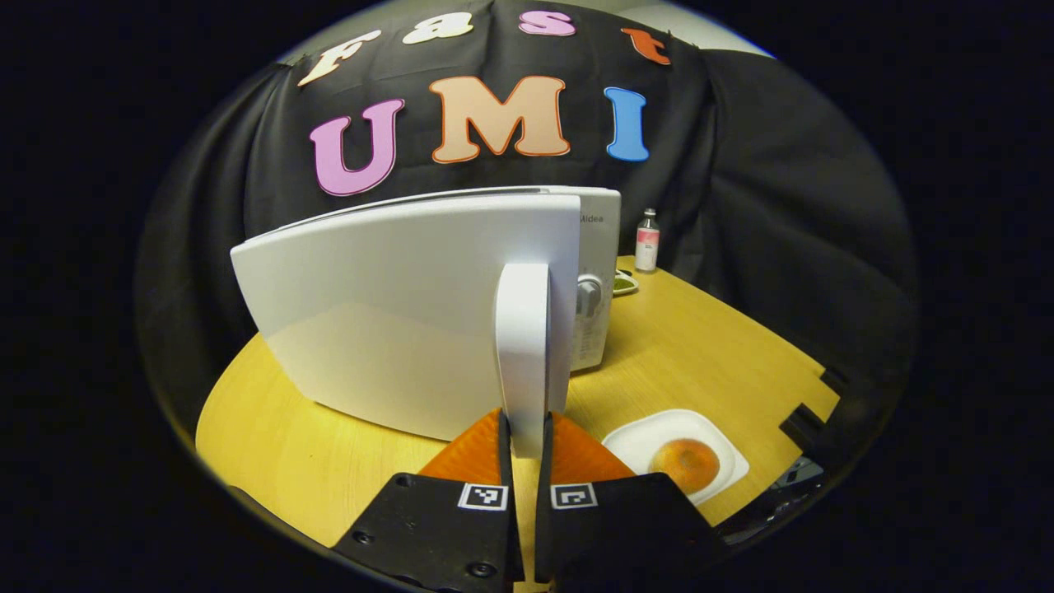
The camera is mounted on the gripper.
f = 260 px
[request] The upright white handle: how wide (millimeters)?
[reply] 19 millimeters.
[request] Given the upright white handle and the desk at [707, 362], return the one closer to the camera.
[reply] The upright white handle.
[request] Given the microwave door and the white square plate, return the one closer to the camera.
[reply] The microwave door.
